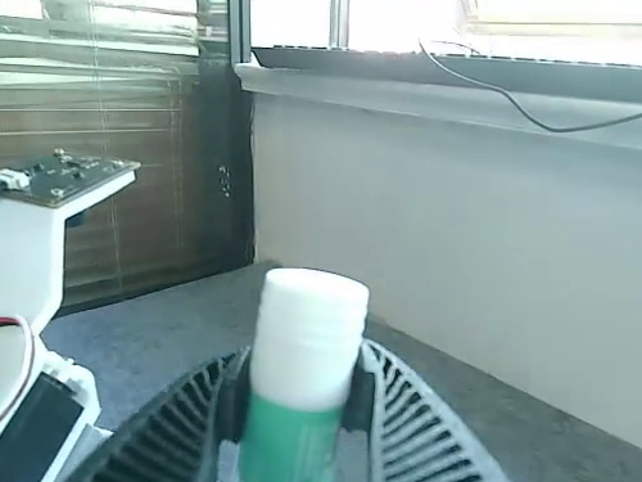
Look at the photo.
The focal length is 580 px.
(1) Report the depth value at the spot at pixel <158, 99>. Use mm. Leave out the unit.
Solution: 718
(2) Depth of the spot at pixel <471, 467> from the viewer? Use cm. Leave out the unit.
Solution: 8.9
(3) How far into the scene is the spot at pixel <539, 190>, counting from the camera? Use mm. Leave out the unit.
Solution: 491
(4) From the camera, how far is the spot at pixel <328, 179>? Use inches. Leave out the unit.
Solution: 27.2
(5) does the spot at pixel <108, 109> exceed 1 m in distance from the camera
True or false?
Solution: false
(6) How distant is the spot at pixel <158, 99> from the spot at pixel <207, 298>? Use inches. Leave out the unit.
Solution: 10.0
